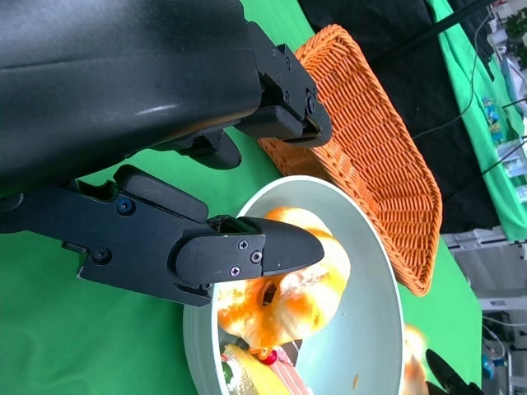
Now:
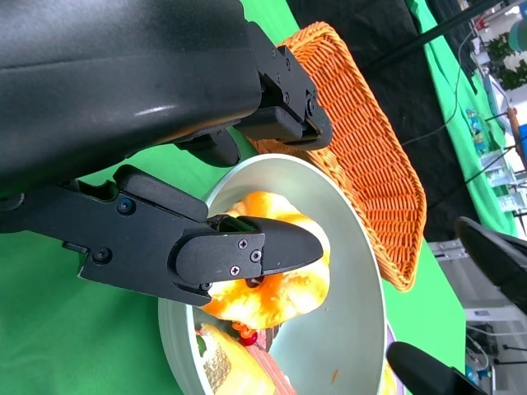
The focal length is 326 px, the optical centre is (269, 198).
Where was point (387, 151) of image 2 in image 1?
[401, 152]
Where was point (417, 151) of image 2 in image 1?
[432, 143]
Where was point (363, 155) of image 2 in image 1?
[377, 156]
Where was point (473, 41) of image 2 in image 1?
[490, 22]
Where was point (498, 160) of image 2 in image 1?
[516, 150]
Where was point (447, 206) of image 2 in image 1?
[462, 198]
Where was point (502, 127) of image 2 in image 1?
[521, 112]
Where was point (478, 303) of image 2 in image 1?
[494, 293]
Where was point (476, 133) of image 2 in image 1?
[493, 123]
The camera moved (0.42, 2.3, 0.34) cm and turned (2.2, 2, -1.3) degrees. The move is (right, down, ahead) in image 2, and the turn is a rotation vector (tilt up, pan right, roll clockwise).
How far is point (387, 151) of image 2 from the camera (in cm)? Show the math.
In image 1: (401, 152)
Lens distortion: small
Without the rotation = (401, 152) rotated by (-2.2, -2, 1.3) degrees = (388, 168)
Parallax in y = 168 - 151 = 17 px
Pixels from centre = 168 - 198 = -30 px
Depth = (focal length * move down - pixels from centre * move ahead) / parallax = (326 * 2.3 - (-30) * 0.34) / 17 = (749.8 - (-10.2)) / 17 = 760 / 17 = 44.7 cm
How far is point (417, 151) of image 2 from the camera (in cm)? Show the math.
In image 1: (432, 143)
Lens distortion: small
Without the rotation = (432, 143) rotated by (-2.2, -2, 1.3) degrees = (418, 160)
Parallax in y = 160 - 151 = 9 px, too small to triangulate
Depth by eye ~ 88.9 cm
